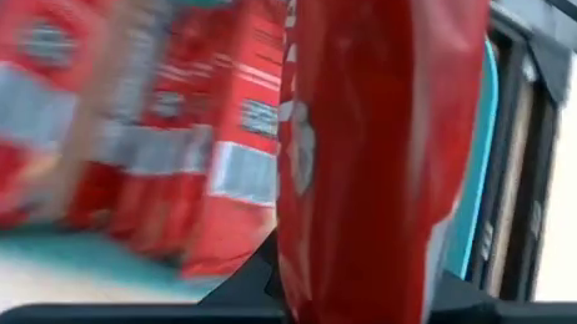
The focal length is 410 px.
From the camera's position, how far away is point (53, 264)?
0.803ft

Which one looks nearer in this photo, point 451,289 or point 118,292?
point 451,289

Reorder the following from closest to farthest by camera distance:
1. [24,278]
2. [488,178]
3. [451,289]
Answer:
[451,289] → [24,278] → [488,178]

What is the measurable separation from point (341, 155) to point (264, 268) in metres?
0.03

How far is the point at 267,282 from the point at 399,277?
0.02m

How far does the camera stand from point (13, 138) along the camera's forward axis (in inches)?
9.53

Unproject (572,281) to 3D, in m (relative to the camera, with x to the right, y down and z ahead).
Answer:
(0.280, 0.117, 0.398)

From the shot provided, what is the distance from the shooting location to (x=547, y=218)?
0.39 metres

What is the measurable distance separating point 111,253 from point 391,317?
0.786 ft

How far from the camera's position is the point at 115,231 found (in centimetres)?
25.9

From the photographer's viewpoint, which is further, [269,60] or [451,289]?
[269,60]

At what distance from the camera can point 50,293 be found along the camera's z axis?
24.3 cm

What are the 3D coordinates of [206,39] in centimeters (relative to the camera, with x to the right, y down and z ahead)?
(-5.8, -8.7, 28.4)

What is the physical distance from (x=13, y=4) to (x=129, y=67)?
2.99 inches

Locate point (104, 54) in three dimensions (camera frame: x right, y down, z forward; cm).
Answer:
(-12.2, -7.2, 26.6)

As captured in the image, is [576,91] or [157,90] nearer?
[157,90]

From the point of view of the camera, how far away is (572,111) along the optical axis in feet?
1.36

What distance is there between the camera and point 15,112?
0.800 ft

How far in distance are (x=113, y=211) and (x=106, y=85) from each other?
83 mm

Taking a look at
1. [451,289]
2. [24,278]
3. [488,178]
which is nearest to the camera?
[451,289]

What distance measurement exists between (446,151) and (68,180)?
254 millimetres

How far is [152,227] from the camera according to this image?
0.857 feet

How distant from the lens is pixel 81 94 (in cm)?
25.9
